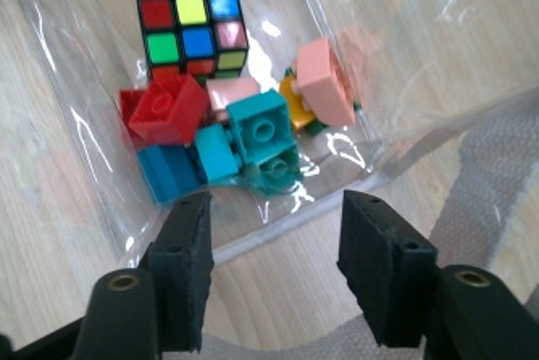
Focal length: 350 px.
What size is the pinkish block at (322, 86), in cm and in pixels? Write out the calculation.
Actual span ~ 5.3 cm
Opposite edges: (302, 48), (342, 125)
Apparent span = sqrt((342 - 302)**2 + (125 - 48)**2) = 87 px
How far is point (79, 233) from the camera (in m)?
0.218
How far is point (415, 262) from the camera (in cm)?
6.6
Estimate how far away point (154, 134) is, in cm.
19.6
